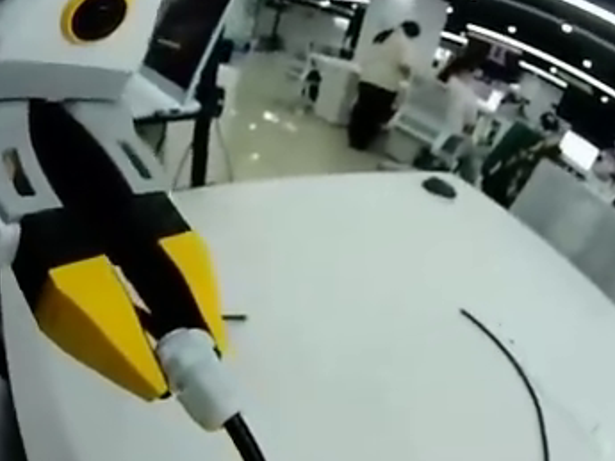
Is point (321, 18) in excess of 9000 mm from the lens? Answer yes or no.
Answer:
no
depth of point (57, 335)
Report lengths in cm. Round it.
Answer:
~9 cm
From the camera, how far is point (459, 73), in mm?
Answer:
~3166 mm
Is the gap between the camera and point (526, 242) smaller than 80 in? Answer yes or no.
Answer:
yes
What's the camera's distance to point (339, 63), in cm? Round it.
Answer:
~413 cm
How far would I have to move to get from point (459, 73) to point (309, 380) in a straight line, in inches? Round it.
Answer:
~141 in
